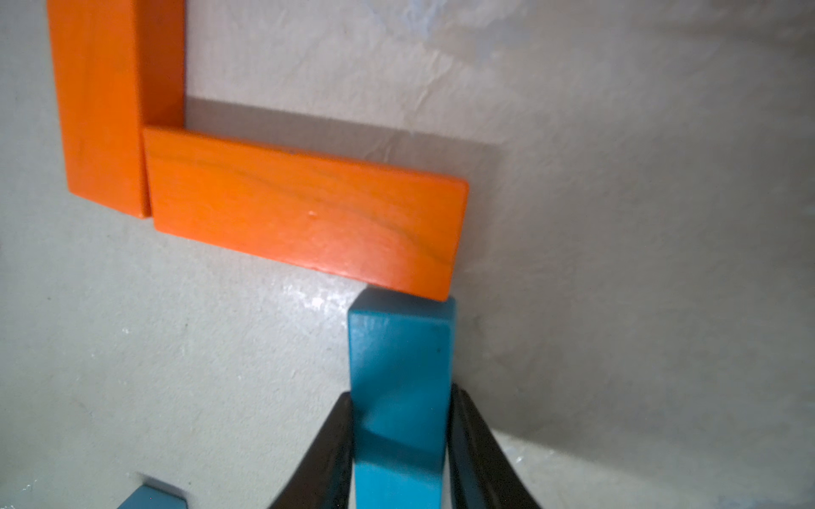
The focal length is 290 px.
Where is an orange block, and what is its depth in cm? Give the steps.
Pixel: (366, 221)
Opposite edges: (286, 262), (308, 152)
Span in the image = sqrt((308 - 286)^2 + (262 - 152)^2) = 112 px
Actual span ≈ 2.8 cm
Depth = focal length * actual span / span in the image = 290 * 2.8 / 112 = 7.2 cm
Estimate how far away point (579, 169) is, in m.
0.070
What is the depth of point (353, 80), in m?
0.075
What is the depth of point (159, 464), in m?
0.142
